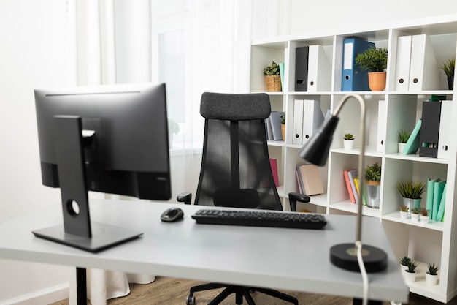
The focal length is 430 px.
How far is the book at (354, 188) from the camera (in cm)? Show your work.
Edges: (349, 170), (356, 202)
Physical span: about 22.6 cm
Span in the image = sqrt((356 - 349)^2 + (202 - 170)^2) = 33 px
Depth = focal length * physical span / span in the image = 430 * 22.6 / 33 = 294.5 cm
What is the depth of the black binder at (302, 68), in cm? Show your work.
Edges: (302, 46), (301, 91)
Physical span: about 33.2 cm
Span in the image = sqrt((302 - 301)^2 + (91 - 46)^2) = 45 px
Depth = focal length * physical span / span in the image = 430 * 33.2 / 45 = 317.2 cm
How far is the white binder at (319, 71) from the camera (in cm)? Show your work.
Edges: (318, 44), (317, 92)
Physical span: about 34.0 cm
Span in the image = sqrt((318 - 317)^2 + (92 - 44)^2) = 48 px
Depth = focal length * physical span / span in the image = 430 * 34.0 / 48 = 304.6 cm
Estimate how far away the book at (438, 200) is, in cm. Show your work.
Edges: (440, 180), (432, 219)
Physical span: about 24.0 cm
Span in the image = sqrt((440 - 432)^2 + (219 - 180)^2) = 40 px
Depth = focal length * physical span / span in the image = 430 * 24.0 / 40 = 258.0 cm
